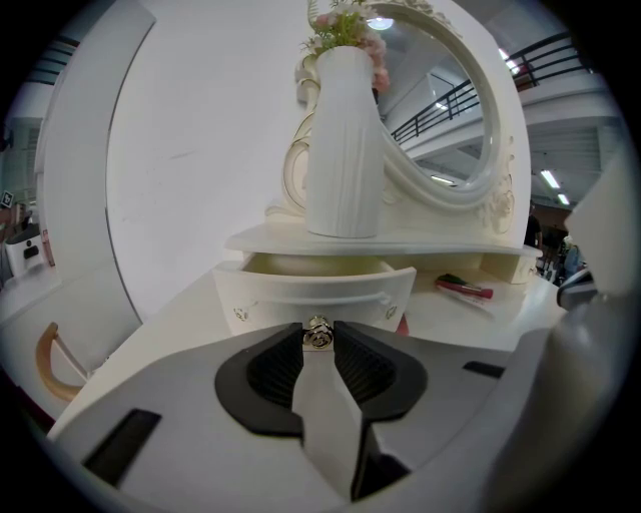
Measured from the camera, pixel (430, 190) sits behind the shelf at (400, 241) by 87 mm.
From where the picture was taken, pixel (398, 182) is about 237 mm away.
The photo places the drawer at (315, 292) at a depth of 105 mm.
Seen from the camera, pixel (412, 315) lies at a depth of 168 mm.
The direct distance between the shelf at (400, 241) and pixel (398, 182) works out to 156 mm.
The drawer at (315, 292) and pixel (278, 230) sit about 113 mm from each other.
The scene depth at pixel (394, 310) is 122 mm.
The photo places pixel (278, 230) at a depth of 189 mm.
